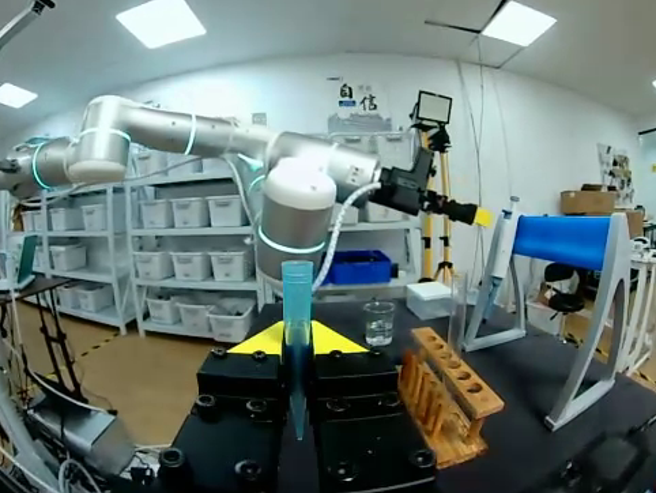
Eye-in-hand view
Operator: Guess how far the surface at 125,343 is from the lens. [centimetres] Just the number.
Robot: 189
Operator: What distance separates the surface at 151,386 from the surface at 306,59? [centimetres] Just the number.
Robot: 304
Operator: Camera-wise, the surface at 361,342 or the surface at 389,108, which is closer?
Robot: surface at 361,342
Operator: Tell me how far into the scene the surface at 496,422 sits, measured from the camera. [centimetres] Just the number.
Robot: 29
